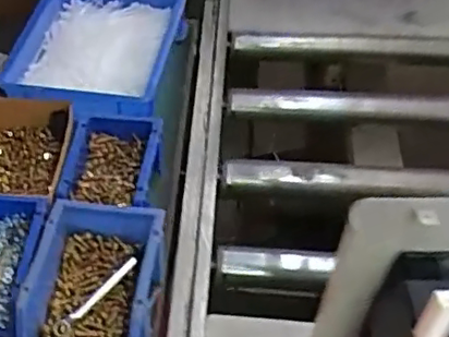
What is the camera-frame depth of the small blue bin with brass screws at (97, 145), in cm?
78.9
